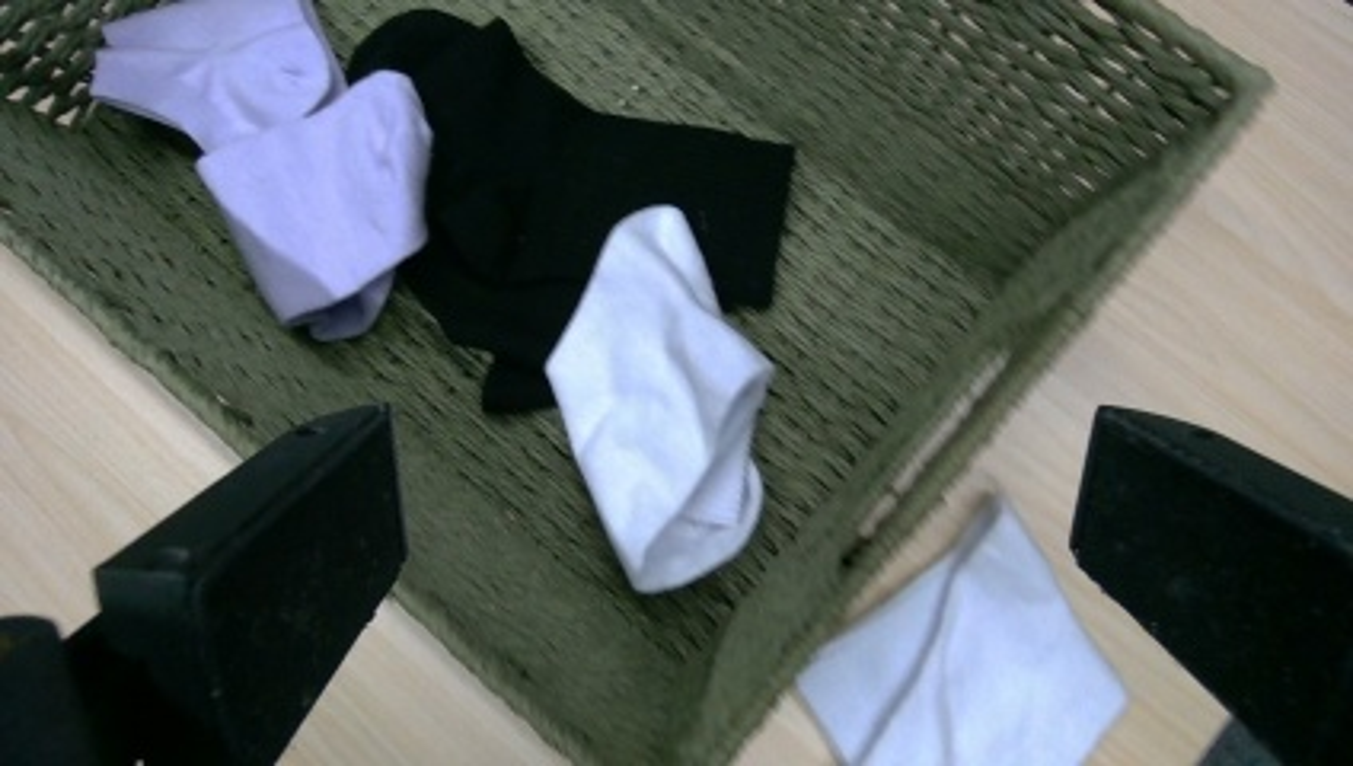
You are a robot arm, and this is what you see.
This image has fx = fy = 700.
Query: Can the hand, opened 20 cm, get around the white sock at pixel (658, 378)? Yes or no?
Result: Yes.
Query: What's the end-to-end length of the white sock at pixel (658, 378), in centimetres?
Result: At full length, the white sock at pixel (658, 378) measures close to 13.0 cm.
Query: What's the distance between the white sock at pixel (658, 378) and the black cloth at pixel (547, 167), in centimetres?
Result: Between the white sock at pixel (658, 378) and the black cloth at pixel (547, 167), the distance is 10.8 cm.
